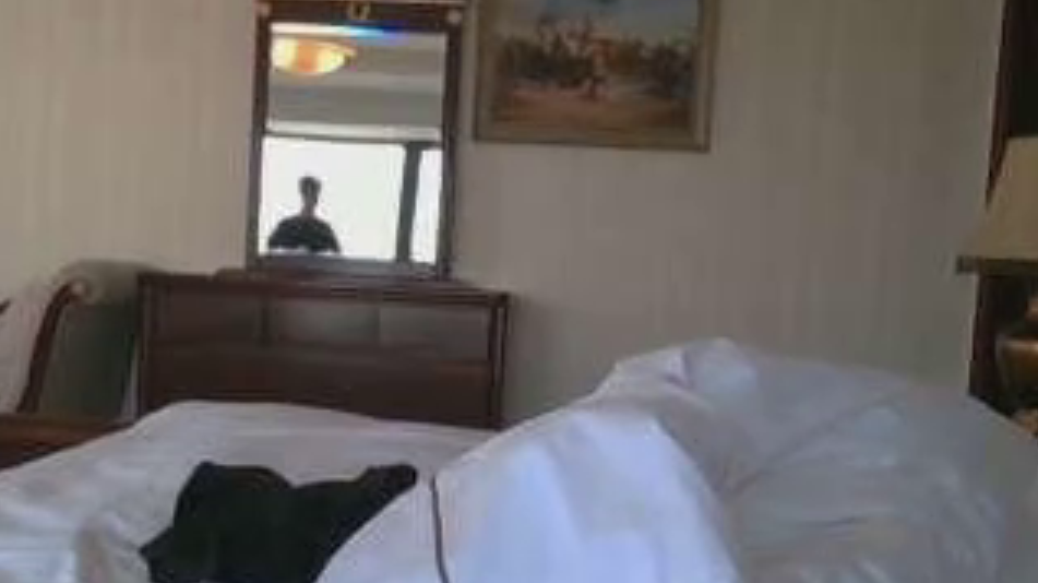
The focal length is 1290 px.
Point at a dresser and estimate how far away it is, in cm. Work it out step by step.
Location: (368, 345)
Edge pixels: (140, 338), (503, 356)
Apparent size = √((503 - 140)² + (356 - 338)²) = 363 px
Physical size ≈ 111.6 cm
Depth = focal length · physical size / apparent size = 1290 · 111.6 / 363 = 396.6 cm
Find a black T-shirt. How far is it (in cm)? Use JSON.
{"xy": [302, 230], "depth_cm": 434.3}
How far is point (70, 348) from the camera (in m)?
3.845
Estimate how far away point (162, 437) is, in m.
2.048
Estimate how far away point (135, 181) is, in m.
4.397
